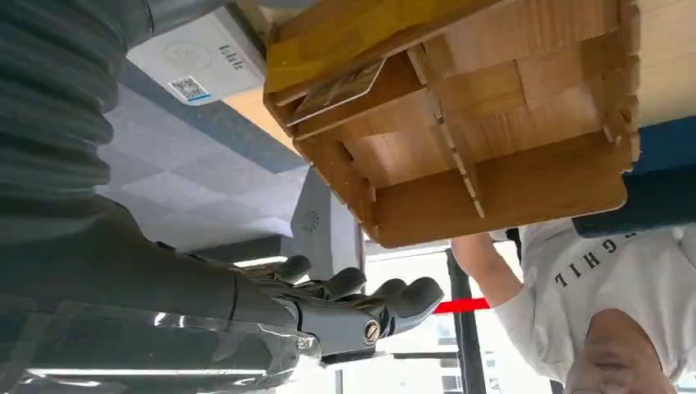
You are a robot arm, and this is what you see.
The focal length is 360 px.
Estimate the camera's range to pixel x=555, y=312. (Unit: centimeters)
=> Pixel x=555, y=312 appears at a camera distance of 80.1 cm.
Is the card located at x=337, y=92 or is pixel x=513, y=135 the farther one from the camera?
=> From the camera's viewpoint, the farther of the card located at x=337, y=92 and pixel x=513, y=135 is pixel x=513, y=135.
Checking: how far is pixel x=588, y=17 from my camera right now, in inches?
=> The camera is separated from pixel x=588, y=17 by 7.5 in.
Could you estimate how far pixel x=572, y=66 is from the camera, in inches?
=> The z-distance from the camera to pixel x=572, y=66 is 8.9 in.
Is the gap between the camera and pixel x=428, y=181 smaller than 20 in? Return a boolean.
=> true
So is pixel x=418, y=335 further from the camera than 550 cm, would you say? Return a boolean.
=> false
